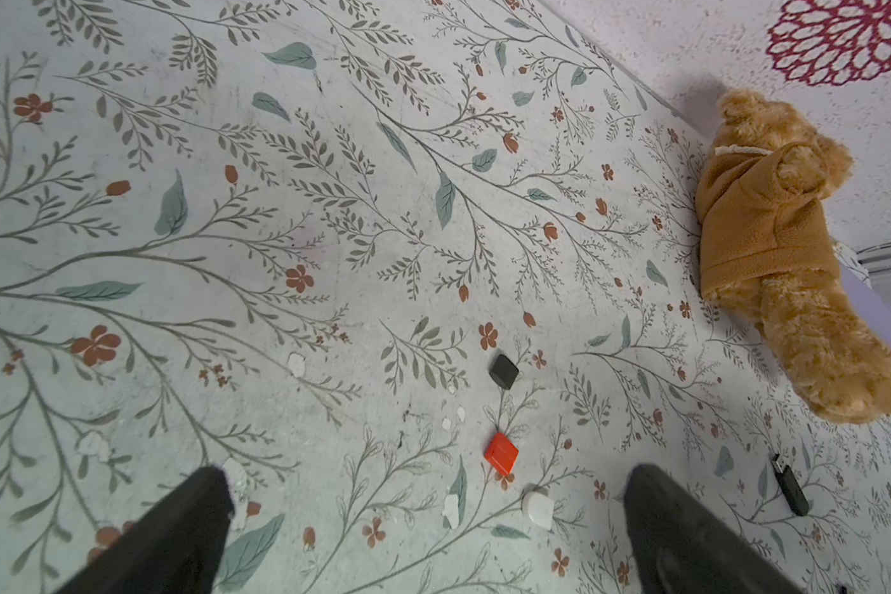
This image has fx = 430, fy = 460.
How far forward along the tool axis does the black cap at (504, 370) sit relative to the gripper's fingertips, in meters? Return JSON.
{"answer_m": 0.154}
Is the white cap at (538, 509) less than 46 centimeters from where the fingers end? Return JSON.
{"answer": true}
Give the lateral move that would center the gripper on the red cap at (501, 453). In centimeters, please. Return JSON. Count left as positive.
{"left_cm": -3.8}
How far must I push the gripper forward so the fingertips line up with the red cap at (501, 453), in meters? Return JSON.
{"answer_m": 0.117}
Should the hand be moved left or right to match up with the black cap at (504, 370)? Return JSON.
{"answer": "right"}
